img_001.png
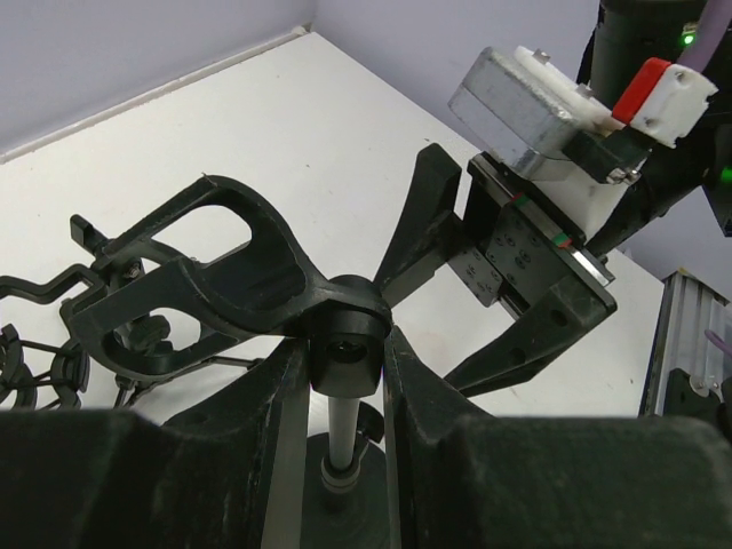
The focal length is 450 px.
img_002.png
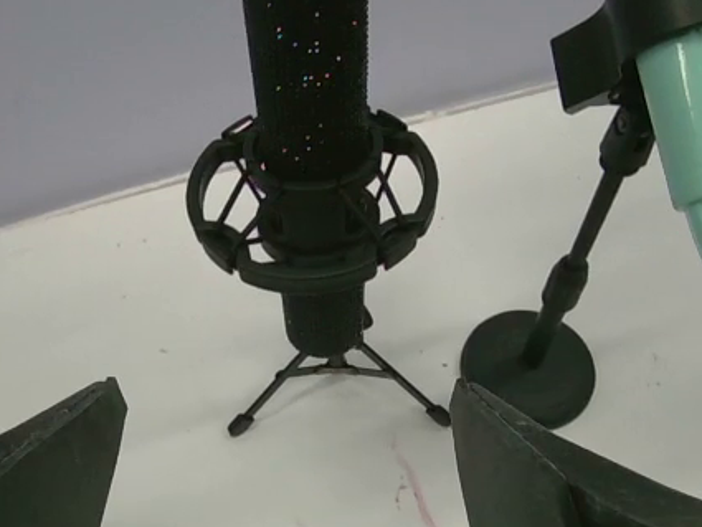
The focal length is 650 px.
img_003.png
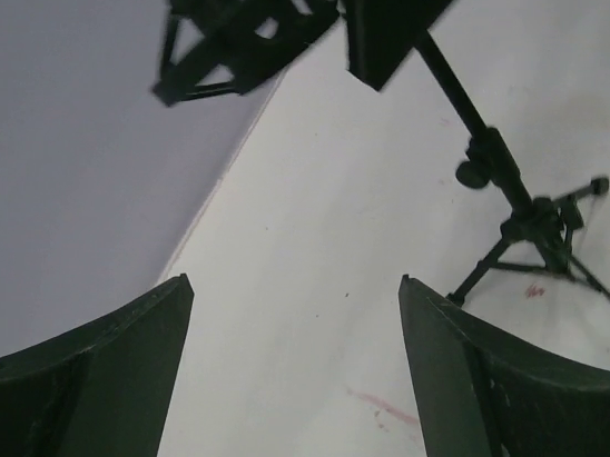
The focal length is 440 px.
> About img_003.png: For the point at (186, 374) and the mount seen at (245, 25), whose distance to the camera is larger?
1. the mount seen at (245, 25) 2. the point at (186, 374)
2. the point at (186, 374)
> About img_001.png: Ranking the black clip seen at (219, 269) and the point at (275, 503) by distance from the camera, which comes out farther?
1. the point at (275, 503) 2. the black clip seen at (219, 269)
2. the black clip seen at (219, 269)
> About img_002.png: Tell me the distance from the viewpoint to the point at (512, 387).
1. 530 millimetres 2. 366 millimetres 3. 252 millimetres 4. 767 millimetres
1. 530 millimetres
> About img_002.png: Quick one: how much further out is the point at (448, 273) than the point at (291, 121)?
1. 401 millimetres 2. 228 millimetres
1. 401 millimetres
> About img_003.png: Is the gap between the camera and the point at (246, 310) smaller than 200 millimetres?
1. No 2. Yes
1. No
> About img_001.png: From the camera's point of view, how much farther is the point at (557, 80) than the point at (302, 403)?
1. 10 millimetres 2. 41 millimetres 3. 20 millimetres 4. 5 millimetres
3. 20 millimetres
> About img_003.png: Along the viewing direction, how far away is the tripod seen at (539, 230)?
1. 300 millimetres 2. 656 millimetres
1. 300 millimetres
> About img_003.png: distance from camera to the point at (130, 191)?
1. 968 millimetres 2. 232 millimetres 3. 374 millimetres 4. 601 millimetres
4. 601 millimetres
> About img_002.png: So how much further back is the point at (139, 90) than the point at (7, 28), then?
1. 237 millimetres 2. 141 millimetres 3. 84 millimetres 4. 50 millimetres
3. 84 millimetres
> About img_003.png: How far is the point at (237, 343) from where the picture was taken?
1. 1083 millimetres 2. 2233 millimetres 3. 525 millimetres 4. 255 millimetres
3. 525 millimetres
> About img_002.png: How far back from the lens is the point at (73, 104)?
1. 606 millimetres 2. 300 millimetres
1. 606 millimetres
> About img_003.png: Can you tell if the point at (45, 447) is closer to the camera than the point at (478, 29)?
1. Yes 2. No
1. Yes
